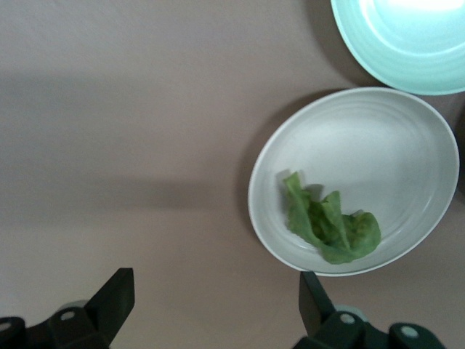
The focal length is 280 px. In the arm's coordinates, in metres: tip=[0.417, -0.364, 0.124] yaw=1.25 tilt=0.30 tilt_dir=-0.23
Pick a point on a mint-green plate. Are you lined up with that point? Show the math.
Mint-green plate: pixel (407, 43)
Where the gripper would land: (220, 188)
Offset right in the image: about 0.160 m
Offset up in the image: about 0.131 m
Image right, in the arm's axes = (cos(yaw), sin(yaw)) = (cos(1.25), sin(1.25)) = (0.315, 0.949)
Image up, in the arm's axes = (-sin(yaw), cos(yaw)) = (-0.949, 0.315)
Move = offset right * image right + offset up * image up = 0.160 * (0.315, 0.949) + 0.131 * (-0.949, 0.315) = (-0.074, 0.193) m
Target = tip + move = (0.417, -0.364) + (-0.074, 0.193) = (0.343, -0.171) m
Distance to move = sqrt((-0.074)^2 + 0.193^2) = 0.207 m
Lined up (within 0.02 m)? 0.207 >= 0.02, so no
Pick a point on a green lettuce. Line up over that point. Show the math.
Green lettuce: pixel (344, 238)
Where the gripper would land: (220, 188)
Offset right in the image: about 0.114 m
Offset up in the image: about -0.033 m
Image right, in the arm's axes = (cos(yaw), sin(yaw)) = (cos(1.25), sin(1.25)) = (0.315, 0.949)
Image up, in the arm's axes = (-sin(yaw), cos(yaw)) = (-0.949, 0.315)
Move = offset right * image right + offset up * image up = 0.114 * (0.315, 0.949) + (-0.033) * (-0.949, 0.315) = (0.067, 0.098) m
Target = tip + move = (0.417, -0.364) + (0.067, 0.098) = (0.484, -0.266) m
Distance to move = sqrt(0.067^2 + 0.098^2) = 0.119 m
Lined up already (within 0.02 m)? 0.119 >= 0.02, so no
